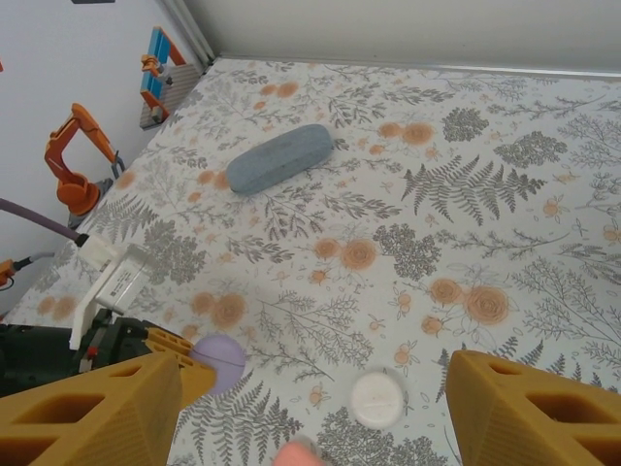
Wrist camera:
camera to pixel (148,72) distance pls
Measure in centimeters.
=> 77.3cm
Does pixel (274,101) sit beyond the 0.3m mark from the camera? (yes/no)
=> Yes
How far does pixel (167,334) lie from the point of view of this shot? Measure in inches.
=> 12.9in
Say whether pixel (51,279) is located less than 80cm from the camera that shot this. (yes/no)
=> Yes
